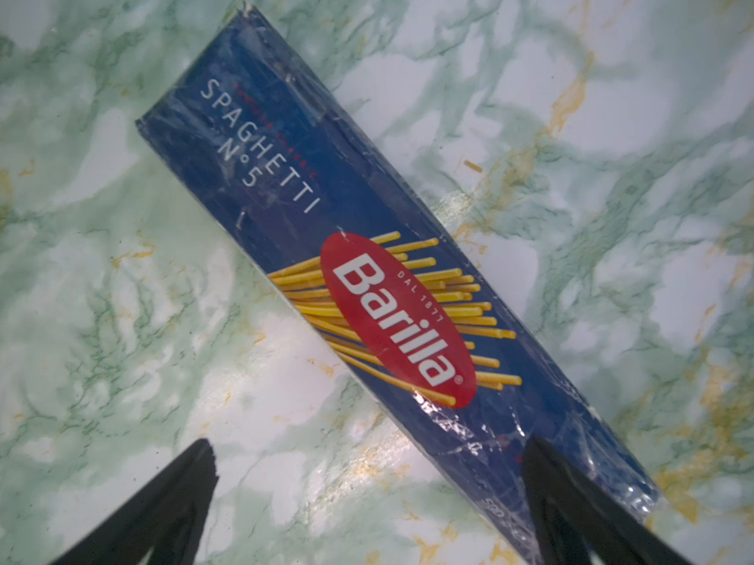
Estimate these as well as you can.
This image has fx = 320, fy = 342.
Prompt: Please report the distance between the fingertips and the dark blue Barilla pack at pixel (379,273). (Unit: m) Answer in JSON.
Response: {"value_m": 0.060}

